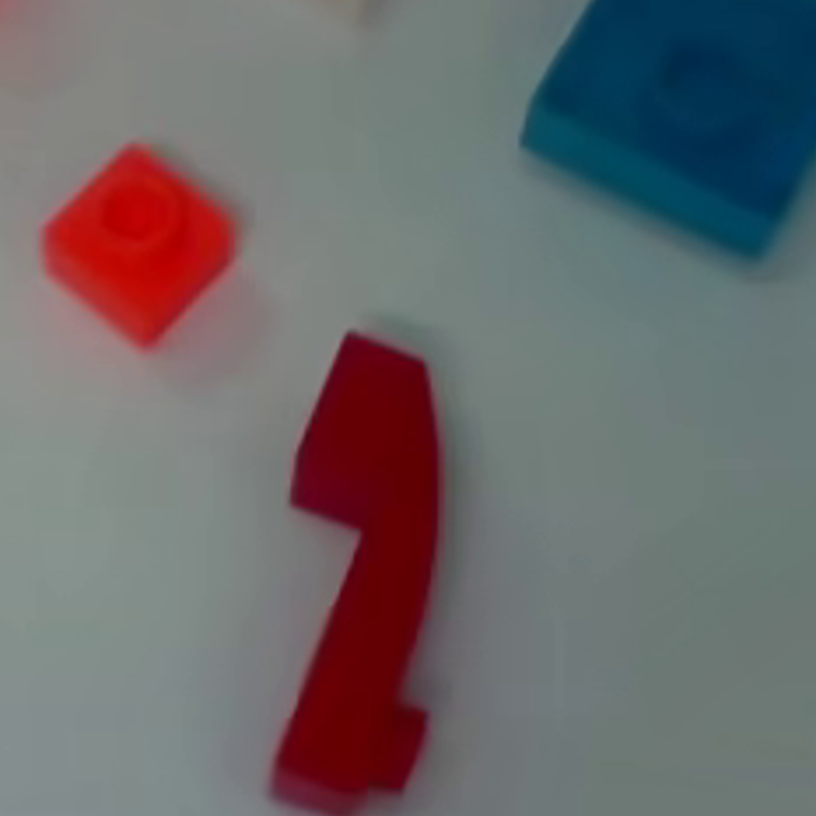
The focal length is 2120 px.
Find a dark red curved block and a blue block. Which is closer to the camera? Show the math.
Dark red curved block: at (365, 471), depth ≈ 22.2 cm
Blue block: at (695, 89), depth ≈ 24.5 cm
Compare the depths: 22.2 < 24.5
Closer: dark red curved block
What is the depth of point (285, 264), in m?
0.243
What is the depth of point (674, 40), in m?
0.246
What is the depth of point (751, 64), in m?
0.246
